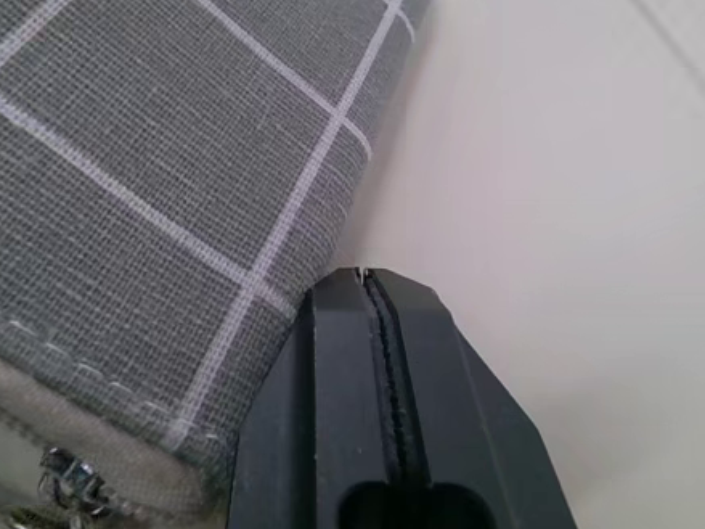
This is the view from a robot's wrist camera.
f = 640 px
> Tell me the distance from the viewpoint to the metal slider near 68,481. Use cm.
Close to 7.1 cm.
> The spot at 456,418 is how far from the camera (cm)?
Depth: 6.4 cm.
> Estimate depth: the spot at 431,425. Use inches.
Depth: 2.5 in.
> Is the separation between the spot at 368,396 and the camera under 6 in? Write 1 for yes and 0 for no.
1
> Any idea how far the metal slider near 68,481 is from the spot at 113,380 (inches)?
It comes to 0.6 in.
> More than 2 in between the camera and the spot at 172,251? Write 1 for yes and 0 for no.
1
